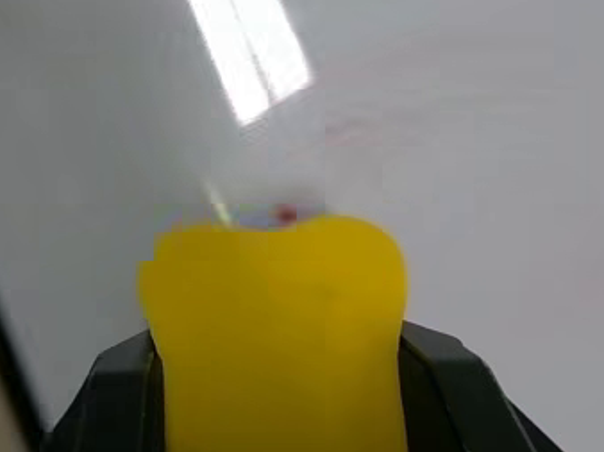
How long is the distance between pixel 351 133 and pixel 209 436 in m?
0.10

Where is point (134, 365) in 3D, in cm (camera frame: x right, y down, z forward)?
(-1.9, 1.6, 7.7)

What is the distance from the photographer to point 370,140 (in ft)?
0.53

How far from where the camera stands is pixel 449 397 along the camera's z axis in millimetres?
73

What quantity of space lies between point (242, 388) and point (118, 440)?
1.7cm

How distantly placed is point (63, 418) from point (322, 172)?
102mm

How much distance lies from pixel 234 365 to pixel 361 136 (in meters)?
0.09

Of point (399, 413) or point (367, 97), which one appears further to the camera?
point (367, 97)

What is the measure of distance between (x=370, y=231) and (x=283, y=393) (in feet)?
0.08

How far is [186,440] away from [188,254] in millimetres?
23

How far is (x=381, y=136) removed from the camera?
0.531 ft

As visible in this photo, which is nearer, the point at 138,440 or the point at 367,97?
the point at 138,440

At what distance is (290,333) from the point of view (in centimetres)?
8.2

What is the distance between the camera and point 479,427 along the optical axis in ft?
0.23

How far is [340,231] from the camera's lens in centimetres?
8.9

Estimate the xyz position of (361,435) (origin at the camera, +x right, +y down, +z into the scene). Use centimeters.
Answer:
(0.7, 2.3, 7.7)

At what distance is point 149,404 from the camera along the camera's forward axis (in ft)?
0.24

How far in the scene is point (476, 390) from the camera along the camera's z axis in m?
0.07

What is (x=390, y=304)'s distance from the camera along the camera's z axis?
0.09 metres

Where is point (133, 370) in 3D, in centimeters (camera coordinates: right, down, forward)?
(-1.9, 1.6, 7.6)
